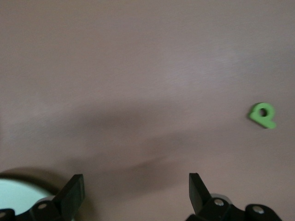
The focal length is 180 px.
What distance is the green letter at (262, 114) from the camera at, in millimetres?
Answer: ~222 millimetres.
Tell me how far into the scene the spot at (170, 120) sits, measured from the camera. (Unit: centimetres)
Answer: ~22.4 centimetres.
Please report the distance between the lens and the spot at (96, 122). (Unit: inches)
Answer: ~8.9 inches.
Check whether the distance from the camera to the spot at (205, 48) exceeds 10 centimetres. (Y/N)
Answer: Y.
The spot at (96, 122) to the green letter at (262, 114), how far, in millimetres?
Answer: ~210 millimetres.
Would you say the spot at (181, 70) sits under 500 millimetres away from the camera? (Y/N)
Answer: Y.
